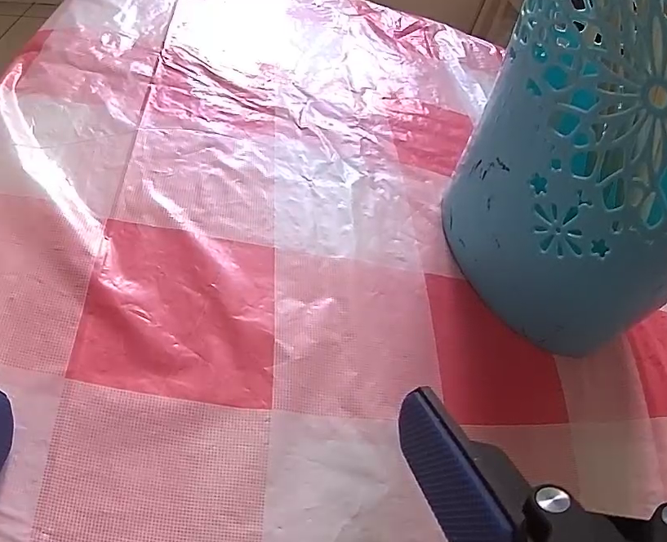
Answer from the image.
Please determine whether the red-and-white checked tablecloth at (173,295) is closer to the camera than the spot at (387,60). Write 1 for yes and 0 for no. 1
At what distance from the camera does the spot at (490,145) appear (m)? Its depth is about 0.167 meters.
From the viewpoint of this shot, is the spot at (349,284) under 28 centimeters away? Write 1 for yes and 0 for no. 1
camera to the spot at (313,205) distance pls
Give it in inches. Roughly 7.2 inches from the viewpoint.
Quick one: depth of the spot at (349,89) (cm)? Roughly 23.8 centimeters.
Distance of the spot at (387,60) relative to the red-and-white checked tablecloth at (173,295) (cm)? Just about 19.9 centimeters.
